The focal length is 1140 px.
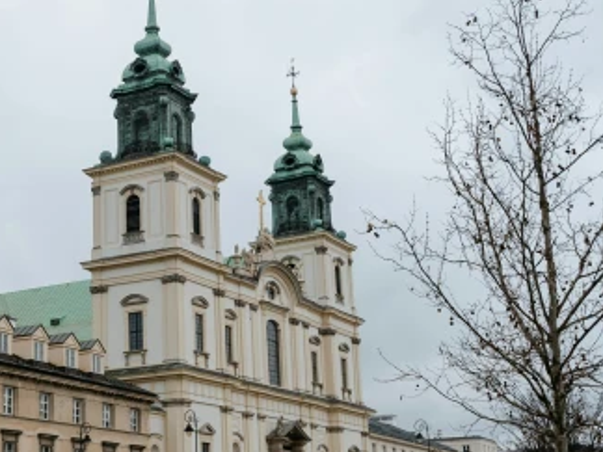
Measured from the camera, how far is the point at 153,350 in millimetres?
70181

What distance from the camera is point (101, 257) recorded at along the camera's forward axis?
73.9 meters

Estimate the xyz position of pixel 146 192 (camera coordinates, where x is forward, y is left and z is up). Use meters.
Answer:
(73.29, 10.08, 2.17)

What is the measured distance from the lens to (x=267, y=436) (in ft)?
257

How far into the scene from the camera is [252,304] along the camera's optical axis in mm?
79628

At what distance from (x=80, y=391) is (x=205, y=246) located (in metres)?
18.8

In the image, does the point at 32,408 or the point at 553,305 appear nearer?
the point at 553,305

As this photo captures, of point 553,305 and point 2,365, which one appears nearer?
point 553,305

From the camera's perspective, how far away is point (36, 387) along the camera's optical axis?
55.3 meters

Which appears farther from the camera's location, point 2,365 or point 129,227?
point 129,227

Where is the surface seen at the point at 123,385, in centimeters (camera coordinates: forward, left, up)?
(6437, 1013, -916)

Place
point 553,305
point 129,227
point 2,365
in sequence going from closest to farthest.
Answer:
point 553,305
point 2,365
point 129,227

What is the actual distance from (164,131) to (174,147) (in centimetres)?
160

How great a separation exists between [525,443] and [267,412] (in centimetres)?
2551

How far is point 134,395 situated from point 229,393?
34.7 ft

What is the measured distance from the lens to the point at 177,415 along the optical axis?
68.5m

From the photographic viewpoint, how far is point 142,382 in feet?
228

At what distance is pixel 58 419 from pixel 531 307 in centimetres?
4589

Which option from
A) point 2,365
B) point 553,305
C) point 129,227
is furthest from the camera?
point 129,227

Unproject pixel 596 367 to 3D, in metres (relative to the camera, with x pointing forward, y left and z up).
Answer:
(15.24, -3.71, -1.80)

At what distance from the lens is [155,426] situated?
6751cm

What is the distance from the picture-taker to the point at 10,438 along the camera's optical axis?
52717mm

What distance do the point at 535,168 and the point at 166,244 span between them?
57795 mm
